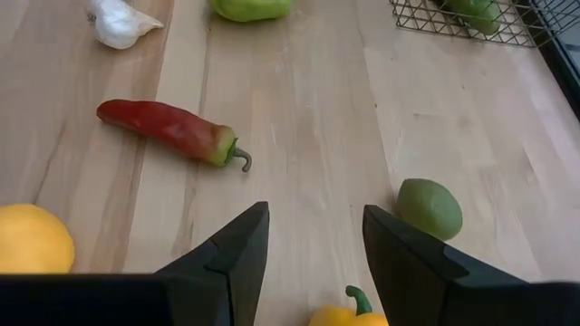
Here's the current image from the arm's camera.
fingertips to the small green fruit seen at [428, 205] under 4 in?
No.
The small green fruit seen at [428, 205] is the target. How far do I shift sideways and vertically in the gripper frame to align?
Right 4.1 in; down 2.5 in.
